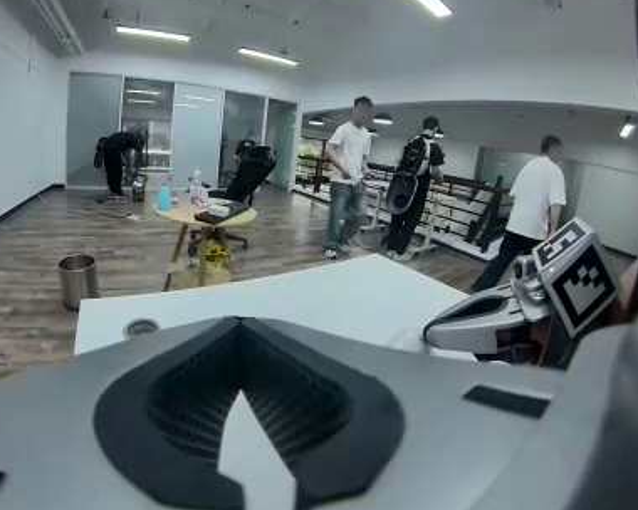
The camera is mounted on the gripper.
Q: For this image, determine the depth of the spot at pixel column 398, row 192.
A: 2.980 m
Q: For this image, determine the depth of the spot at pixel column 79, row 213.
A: 2.335 m
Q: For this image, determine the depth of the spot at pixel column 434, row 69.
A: 3.290 m
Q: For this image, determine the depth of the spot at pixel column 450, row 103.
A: 3.410 m
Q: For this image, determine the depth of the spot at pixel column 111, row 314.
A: 0.365 m
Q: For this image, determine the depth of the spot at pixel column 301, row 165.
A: 5.995 m
